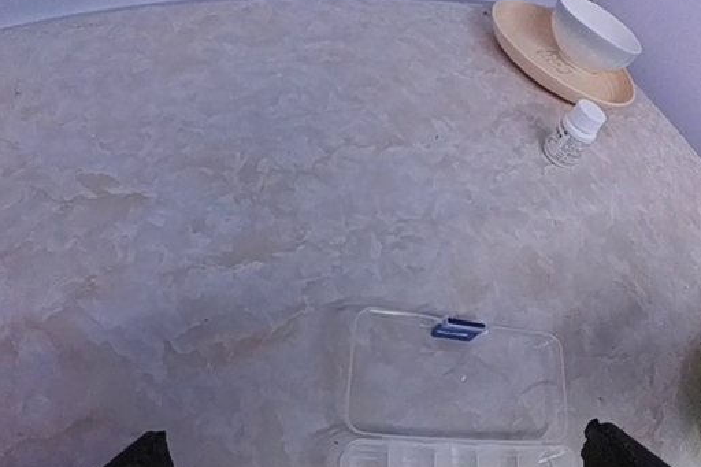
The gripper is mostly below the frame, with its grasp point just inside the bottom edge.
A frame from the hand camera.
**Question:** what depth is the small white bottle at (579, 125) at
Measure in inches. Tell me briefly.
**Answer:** Maybe 14.8 inches.

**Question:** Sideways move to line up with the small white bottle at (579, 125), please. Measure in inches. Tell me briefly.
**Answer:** Probably 6.8 inches to the right.

